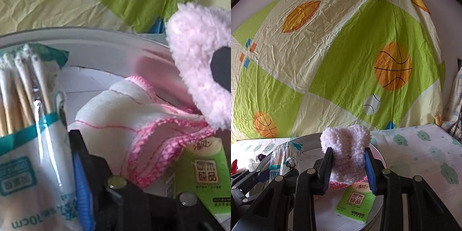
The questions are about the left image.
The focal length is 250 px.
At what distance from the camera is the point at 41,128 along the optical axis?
0.102 meters

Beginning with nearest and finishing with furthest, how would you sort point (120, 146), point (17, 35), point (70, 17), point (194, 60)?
1. point (194, 60)
2. point (120, 146)
3. point (17, 35)
4. point (70, 17)

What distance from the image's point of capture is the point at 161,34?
40.6cm

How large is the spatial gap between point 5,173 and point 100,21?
310 millimetres

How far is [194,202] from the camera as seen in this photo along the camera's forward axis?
0.083 m

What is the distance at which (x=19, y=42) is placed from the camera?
21.4cm

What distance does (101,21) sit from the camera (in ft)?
1.158

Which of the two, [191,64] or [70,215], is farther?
[191,64]

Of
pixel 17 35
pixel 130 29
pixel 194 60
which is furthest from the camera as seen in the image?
pixel 130 29

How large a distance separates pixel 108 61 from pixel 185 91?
0.089m

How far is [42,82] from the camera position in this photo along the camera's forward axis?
4.33 inches

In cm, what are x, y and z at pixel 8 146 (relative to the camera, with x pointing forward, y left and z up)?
(9.6, 4.5, -1.4)

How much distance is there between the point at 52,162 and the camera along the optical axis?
0.100 m

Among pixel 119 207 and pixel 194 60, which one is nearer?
pixel 119 207

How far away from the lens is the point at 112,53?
0.829 ft

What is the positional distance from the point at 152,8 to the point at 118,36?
6.85 inches

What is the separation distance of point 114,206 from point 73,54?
0.658ft

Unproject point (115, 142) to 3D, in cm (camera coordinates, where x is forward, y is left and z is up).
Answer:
(15.4, 0.0, -1.7)

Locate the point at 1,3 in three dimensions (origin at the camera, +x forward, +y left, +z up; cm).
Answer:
(27.4, 14.7, 15.1)

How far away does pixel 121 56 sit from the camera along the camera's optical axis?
25.4cm

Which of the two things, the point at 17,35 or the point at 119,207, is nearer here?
the point at 119,207

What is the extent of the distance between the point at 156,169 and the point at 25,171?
0.074 m
